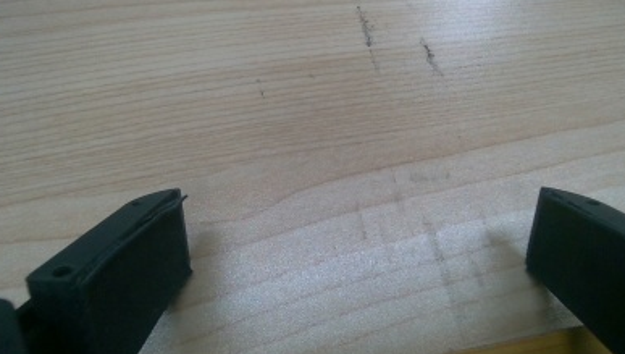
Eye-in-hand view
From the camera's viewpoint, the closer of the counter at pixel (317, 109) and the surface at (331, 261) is the surface at (331, 261).
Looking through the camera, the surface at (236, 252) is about 9.9 cm away.
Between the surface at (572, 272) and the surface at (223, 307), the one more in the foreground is the surface at (572, 272).
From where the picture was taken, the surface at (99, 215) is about 10.5 cm away.
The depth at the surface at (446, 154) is 11.2 cm.
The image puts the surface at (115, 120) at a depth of 12.0 cm.
